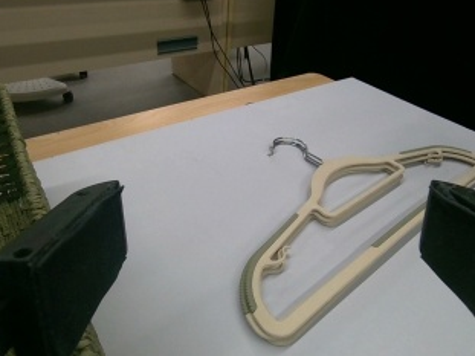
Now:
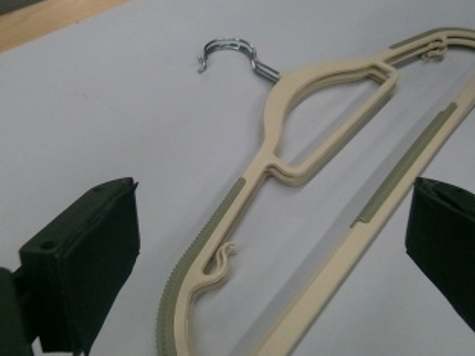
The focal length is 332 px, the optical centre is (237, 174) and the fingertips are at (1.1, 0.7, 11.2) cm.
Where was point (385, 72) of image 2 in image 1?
[395, 168]
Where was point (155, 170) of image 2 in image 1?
[237, 205]
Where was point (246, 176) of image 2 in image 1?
[299, 212]
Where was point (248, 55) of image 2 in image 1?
[301, 149]
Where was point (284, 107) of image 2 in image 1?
[325, 179]
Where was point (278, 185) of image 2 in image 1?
[318, 225]
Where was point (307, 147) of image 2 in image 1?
[339, 205]
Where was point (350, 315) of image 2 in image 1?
[365, 300]
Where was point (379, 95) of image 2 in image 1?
[391, 178]
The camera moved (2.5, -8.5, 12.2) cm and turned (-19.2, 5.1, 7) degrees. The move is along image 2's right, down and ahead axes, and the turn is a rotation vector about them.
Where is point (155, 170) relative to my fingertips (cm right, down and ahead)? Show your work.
In image 1: (237, 205)
Lens distortion: small
Corrected for the turn = (237, 205) rotated by (19.2, -5.1, -7) degrees = (204, 94)
Shift in y = 94 - 170 = -76 px
Pixels from centre = 94 - 174 = -80 px
Depth = (focal length * move down - pixels from centre * move ahead) / shift = (332 * (-8.5) - (-80) * 12.2) / (-76) = (-2822 - (-976)) / (-76) = -1846 / (-76) = 24.3 cm
Right of the camera = (x - centre x) * depth / focal length = (155 - 237) * 24.3 / 332 = -6.0 cm
Down from the camera = (y - centre y) * depth / focal length = (170 - 174) * 24.3 / 332 = -0.3 cm
Offset = (right, down, depth) - fingertips = (-6.0, -0.3, 24.3) - (1.1, 0.7, 11.2) = (-7.1, -1.0, 13.1) cm
Between the fingers? no
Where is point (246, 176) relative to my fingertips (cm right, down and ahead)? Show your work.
In image 1: (299, 212)
Lens distortion: small
Corrected for the turn = (299, 212) rotated by (19.2, -5.1, -7) degrees = (267, 94)
Shift in y = 94 - 176 = -82 px
Pixels from centre = 94 - 174 = -80 px
Depth = (focal length * move down - pixels from centre * move ahead) / shift = (332 * (-8.5) - (-80) * 12.2) / (-82) = (-2822 - (-976)) / (-82) = -1846 / (-82) = 22.5 cm
Right of the camera = (x - centre x) * depth / focal length = (246 - 237) * 22.5 / 332 = 0.6 cm
Down from the camera = (y - centre y) * depth / focal length = (176 - 174) * 22.5 / 332 = 0.1 cm
Offset = (right, down, depth) - fingertips = (0.6, 0.1, 22.5) - (1.1, 0.7, 11.2) = (-0.5, -0.6, 11.3) cm
Between the fingers? no
